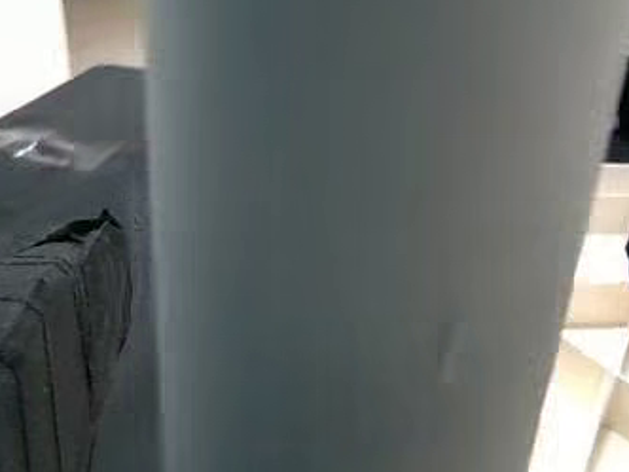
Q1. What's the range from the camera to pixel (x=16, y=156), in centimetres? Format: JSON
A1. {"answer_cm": 71.7}

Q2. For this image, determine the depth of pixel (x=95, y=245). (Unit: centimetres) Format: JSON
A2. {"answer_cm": 9.4}

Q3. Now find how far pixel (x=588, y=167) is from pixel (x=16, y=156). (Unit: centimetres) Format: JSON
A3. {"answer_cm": 72.8}

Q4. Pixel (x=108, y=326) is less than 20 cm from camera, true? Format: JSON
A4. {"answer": true}

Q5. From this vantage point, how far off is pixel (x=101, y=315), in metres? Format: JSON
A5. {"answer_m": 0.093}

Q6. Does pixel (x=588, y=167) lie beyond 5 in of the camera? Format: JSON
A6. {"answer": false}

